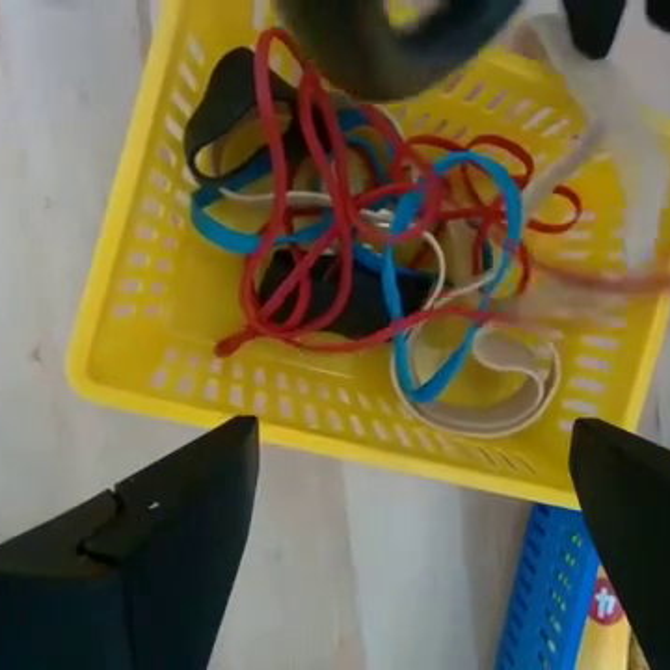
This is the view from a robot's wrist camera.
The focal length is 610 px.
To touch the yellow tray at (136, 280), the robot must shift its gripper 0.070 m left, 0.014 m up and 0.060 m forward.
